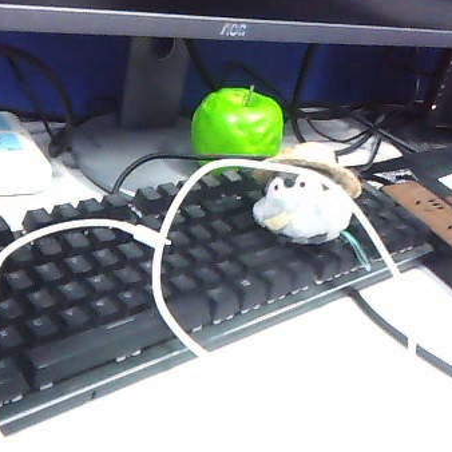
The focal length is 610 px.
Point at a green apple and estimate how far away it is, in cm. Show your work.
Location: (237, 119)
Endpoints: (193, 119), (283, 122)
Size in pixels = sqrt((283 - 193)**2 + (122 - 119)**2) = 90 px
Physical size ~ 7.7 cm
Depth = focal length * physical size / size in pixels = 610 * 7.7 / 90 = 52.2 cm
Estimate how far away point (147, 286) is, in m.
0.363
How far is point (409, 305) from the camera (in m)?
0.463
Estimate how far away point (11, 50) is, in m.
0.472
